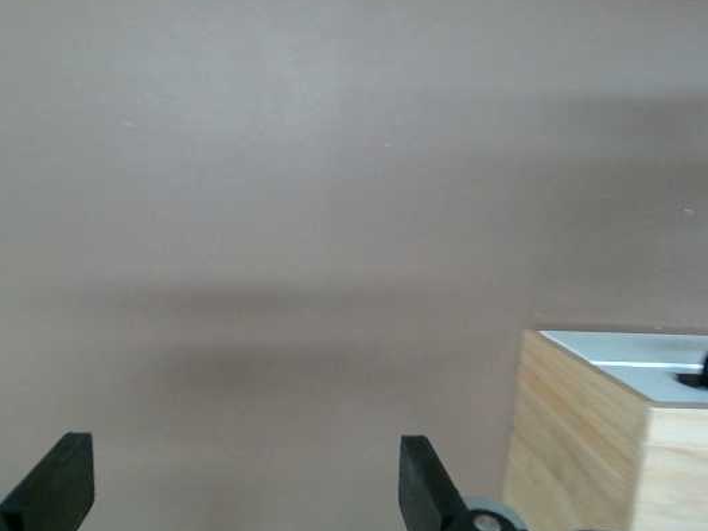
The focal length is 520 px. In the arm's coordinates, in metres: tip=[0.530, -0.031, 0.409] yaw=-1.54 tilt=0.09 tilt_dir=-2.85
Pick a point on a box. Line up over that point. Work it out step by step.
Box: pixel (594, 460)
Going straight down, the gripper lands at: (263, 240)
Offset right in the picture ≈ 0.296 m
Offset up in the picture ≈ -0.187 m
Picture right, in the arm's axes = (cos(yaw), sin(yaw)) = (cos(-1.54), sin(-1.54)) = (0.031, -1.000)
Picture up, in the arm's axes = (-sin(yaw), cos(yaw)) = (1.000, 0.031)
Move = offset right × picture right + offset up × picture up = 0.296 × (0.031, -1.000) + (-0.187) × (1.000, 0.031) = (-0.178, -0.302) m
Target = tip + move = (0.530, -0.031) + (-0.178, -0.302) = (0.352, -0.333) m
Length of the move = √((-0.178)² + (-0.302)²) = 0.351 m
Lined up before the move (within 0.02 m)? 0.351 ≥ 0.02, so no
